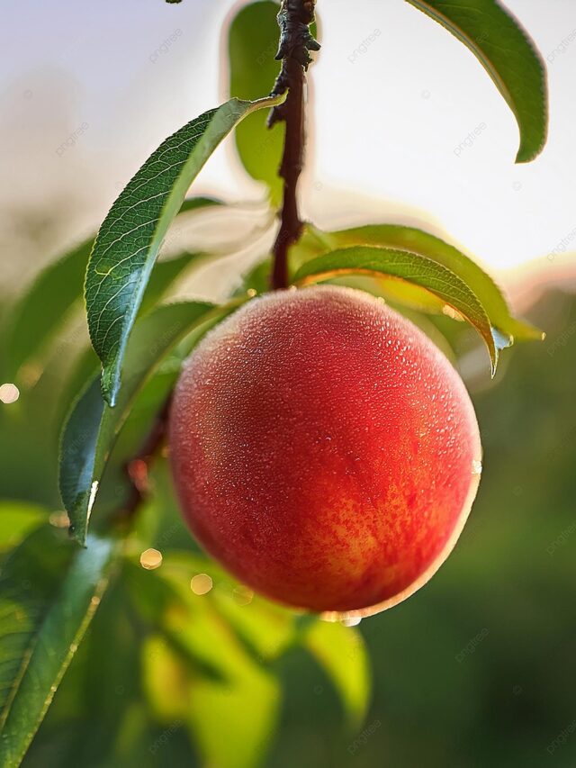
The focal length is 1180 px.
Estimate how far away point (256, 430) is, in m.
0.251
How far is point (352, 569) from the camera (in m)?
0.259
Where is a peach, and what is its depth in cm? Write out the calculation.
Pixel: (323, 451)
Edge pixels: (253, 302), (396, 602)
Size in pixels = sqrt((396 - 253)^2 + (602 - 302)^2) = 332 px
Actual size: about 7.2 cm
Depth = focal length * actual size / size in pixels = 1180 * 7.2 / 332 = 25.6 cm
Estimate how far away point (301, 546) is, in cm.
25.4
